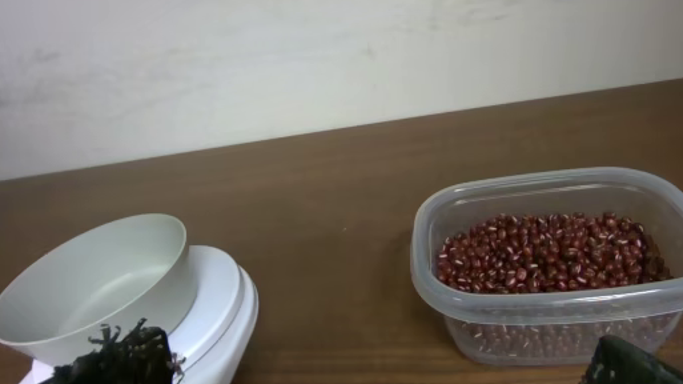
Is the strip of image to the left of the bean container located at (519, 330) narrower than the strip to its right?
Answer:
no
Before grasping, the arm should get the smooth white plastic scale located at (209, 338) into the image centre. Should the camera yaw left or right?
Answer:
left
